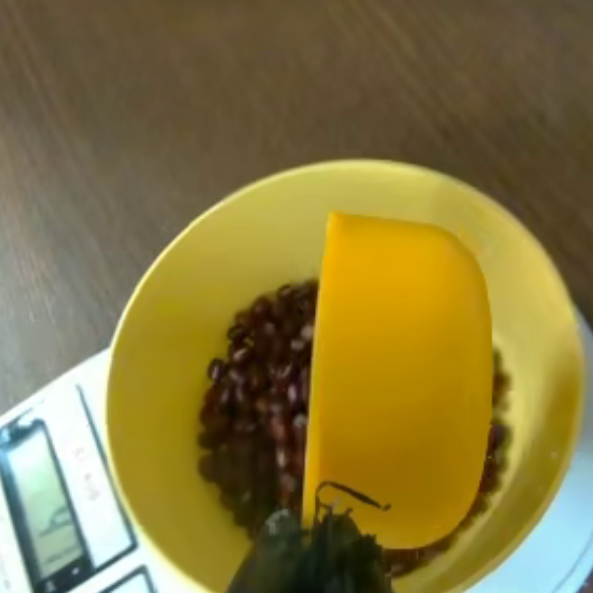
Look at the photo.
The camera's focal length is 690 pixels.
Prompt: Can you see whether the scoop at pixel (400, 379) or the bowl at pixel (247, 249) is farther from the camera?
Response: The bowl is more distant.

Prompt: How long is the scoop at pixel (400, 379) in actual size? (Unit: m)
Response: It comes to about 0.061 meters.

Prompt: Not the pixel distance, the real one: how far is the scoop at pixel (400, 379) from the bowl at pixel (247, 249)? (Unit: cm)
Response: Estimated: 9.8 centimeters.

